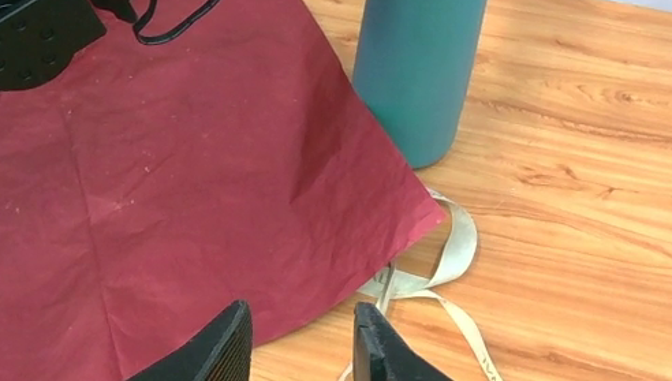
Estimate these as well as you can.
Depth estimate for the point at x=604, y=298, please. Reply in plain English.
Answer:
It's roughly 46.1cm from the lens.
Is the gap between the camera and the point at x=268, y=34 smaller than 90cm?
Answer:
Yes.
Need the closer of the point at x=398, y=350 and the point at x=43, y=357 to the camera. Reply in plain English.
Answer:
The point at x=398, y=350 is the nearer one.
